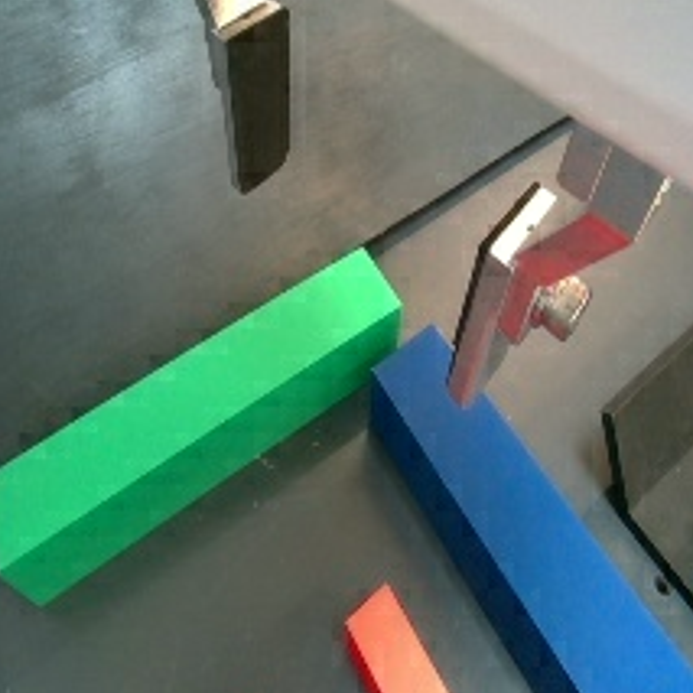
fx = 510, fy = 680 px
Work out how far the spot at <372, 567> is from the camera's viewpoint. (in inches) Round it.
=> 9 inches.
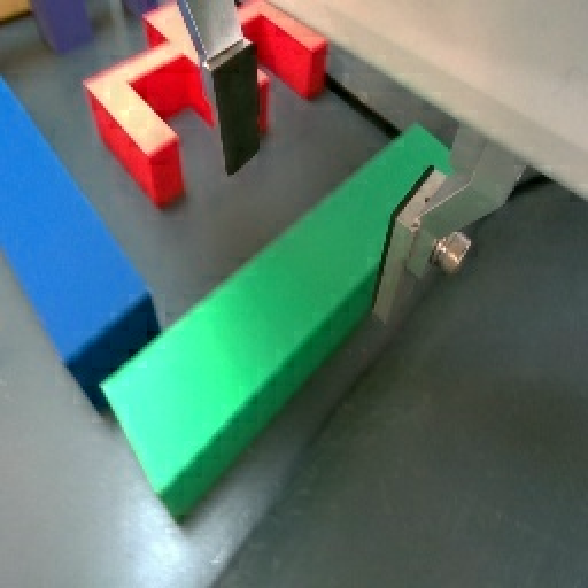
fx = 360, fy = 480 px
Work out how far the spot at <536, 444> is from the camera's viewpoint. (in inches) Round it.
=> 4 inches.
